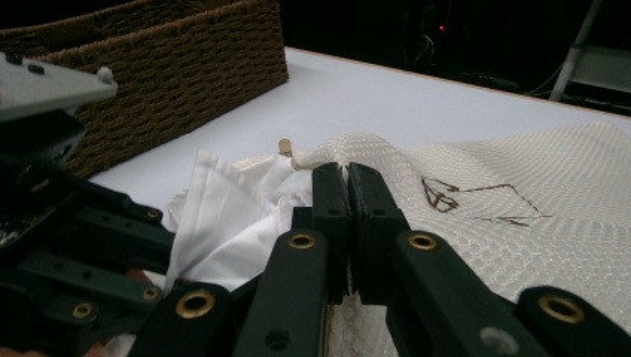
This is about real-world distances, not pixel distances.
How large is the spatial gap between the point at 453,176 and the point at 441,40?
1760 mm

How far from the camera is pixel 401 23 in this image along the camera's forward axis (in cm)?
161.8

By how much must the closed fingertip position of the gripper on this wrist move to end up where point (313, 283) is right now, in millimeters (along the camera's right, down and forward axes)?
(-9, 11, -52)

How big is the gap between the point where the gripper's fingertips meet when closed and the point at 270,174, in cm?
10.0

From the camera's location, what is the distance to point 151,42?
0.335 m

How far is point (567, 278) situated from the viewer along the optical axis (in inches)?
7.68

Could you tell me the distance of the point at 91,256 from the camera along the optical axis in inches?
5.59

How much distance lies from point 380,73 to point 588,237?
353 mm

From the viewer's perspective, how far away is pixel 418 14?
5.621 feet

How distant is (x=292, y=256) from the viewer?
0.222 ft

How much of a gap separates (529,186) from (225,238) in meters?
0.248

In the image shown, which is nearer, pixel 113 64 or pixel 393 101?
pixel 113 64

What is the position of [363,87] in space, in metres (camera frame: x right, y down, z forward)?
(0.072, -0.133, 0.463)

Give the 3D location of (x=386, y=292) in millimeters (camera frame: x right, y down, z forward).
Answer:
(18, 28, 80)

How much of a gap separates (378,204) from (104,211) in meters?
0.138

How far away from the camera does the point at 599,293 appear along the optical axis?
0.188 meters

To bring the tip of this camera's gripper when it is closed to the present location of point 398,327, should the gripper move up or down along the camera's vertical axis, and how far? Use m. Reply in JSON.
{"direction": "down", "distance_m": 0.025}

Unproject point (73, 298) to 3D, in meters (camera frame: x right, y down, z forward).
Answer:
(-0.071, 0.035, 0.095)

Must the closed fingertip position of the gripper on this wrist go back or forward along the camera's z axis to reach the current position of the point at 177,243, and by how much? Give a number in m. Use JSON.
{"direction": "forward", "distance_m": 0.039}

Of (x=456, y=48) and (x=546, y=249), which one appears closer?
(x=546, y=249)

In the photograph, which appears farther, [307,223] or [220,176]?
[220,176]

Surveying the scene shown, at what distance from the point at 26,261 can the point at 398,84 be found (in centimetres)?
44.7

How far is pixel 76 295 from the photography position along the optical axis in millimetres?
96

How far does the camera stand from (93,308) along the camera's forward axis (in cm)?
9.4

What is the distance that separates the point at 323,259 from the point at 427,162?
0.257 m

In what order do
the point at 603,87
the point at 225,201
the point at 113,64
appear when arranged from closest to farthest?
1. the point at 225,201
2. the point at 113,64
3. the point at 603,87

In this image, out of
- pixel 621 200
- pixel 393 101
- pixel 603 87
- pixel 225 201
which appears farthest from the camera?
pixel 603 87
